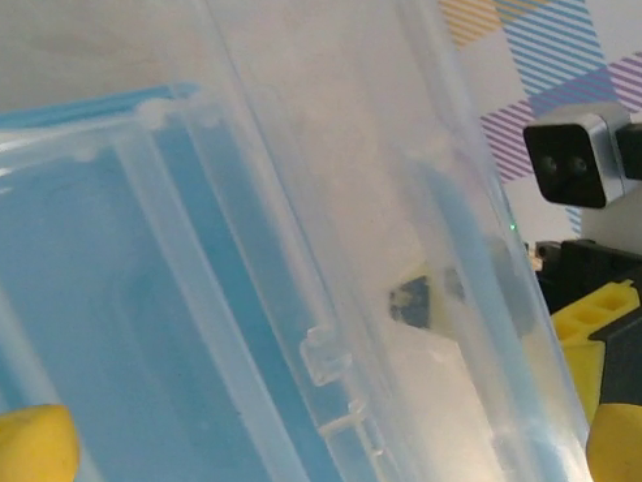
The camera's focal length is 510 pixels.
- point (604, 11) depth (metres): 0.529
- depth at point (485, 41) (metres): 0.609
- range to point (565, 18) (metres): 0.553
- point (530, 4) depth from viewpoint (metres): 0.569
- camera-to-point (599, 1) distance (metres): 0.530
